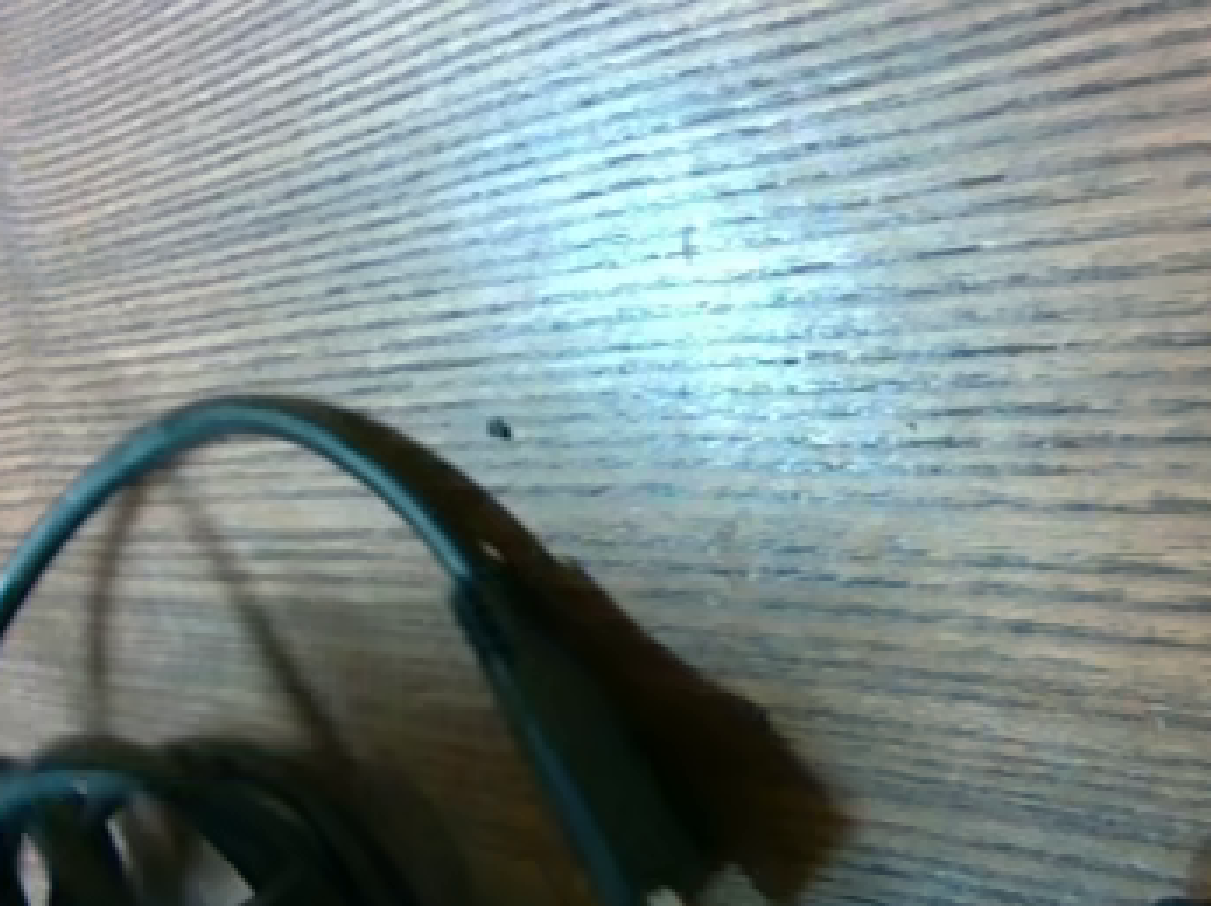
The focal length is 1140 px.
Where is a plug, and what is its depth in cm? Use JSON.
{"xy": [631, 837], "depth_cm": 12.0}
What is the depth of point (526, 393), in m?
0.13
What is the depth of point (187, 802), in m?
0.16
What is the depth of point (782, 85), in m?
0.11
